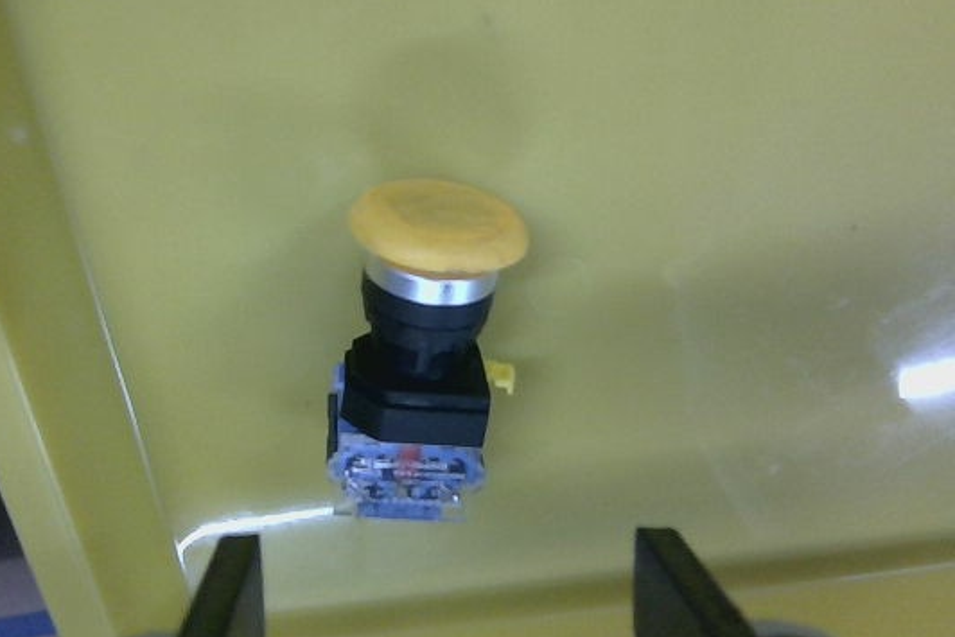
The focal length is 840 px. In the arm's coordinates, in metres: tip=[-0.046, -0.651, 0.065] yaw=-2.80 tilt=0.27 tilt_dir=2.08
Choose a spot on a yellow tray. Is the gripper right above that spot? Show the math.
Yellow tray: at (131, 61)
Spot straight below the gripper: (427, 457)
Offset right in the image: about -0.062 m
Offset up in the image: about 0.089 m
Image right, in the arm's axes = (cos(yaw), sin(yaw)) = (cos(-2.80), sin(-2.80)) = (-0.942, -0.335)
Image up, in the arm's axes = (-sin(yaw), cos(yaw)) = (0.335, -0.942)
Move = offset right * image right + offset up * image up = -0.062 * (-0.942, -0.335) + 0.089 * (0.335, -0.942) = (0.088, -0.063) m
Target = tip + move = (-0.046, -0.651) + (0.088, -0.063) = (0.042, -0.714) m
Distance to move = sqrt(0.088^2 + (-0.063)^2) = 0.108 m
Lined up (within 0.02 m)? 0.108 >= 0.02, so no
